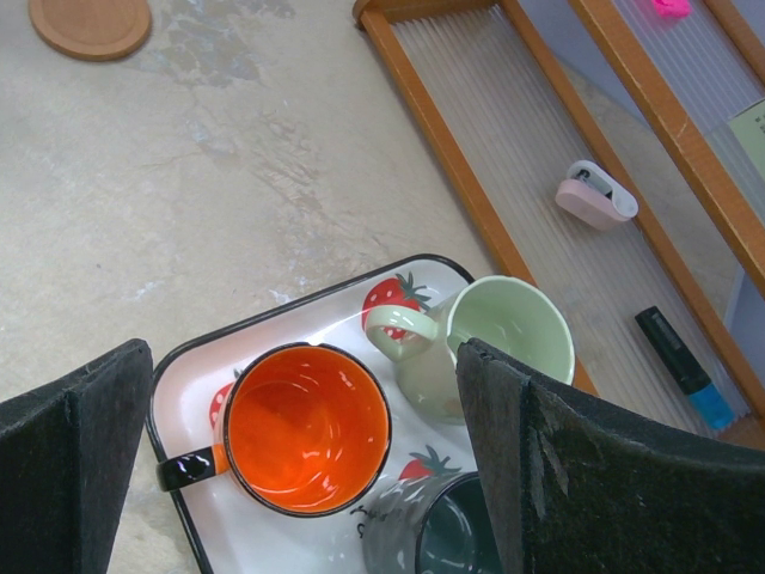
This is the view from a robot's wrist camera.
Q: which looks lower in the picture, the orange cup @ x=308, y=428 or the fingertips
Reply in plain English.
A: The orange cup @ x=308, y=428 is lower in the picture.
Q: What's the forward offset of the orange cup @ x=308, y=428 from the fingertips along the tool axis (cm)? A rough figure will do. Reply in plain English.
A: I'd say 6 cm.
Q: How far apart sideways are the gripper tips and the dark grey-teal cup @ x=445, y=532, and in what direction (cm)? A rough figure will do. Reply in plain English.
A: Approximately 9 cm right.
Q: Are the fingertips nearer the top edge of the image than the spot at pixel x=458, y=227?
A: No.
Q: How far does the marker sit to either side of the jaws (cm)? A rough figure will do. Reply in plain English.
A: Looks like 30 cm right.
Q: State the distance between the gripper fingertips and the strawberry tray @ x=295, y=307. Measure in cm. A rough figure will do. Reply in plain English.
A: I estimate 21 cm.
